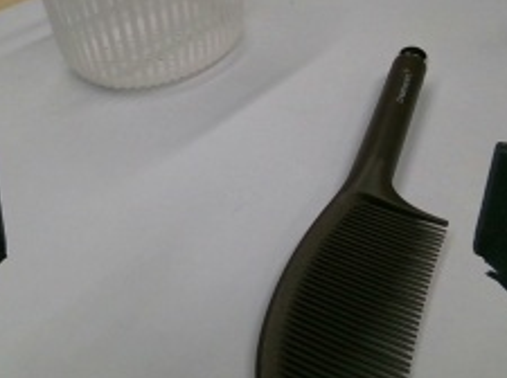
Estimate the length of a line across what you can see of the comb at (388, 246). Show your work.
Physical size ≈ 5.0 cm
Edge pixels: (311, 229), (436, 258)
Size in the image = √((436 − 311)² + (258 − 229)²) = 128 px
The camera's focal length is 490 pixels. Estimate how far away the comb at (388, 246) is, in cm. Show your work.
Depth = focal length × physical size / size in the image = 490 × 5.0 / 128 = 19.1 cm
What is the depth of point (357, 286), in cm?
18.3
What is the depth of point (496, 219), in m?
0.085
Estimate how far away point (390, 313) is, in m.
0.177
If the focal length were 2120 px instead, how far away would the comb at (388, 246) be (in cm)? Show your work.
Depth = focal length × physical size / size in the image = 2120 × 5.0 / 128 = 82.8 cm
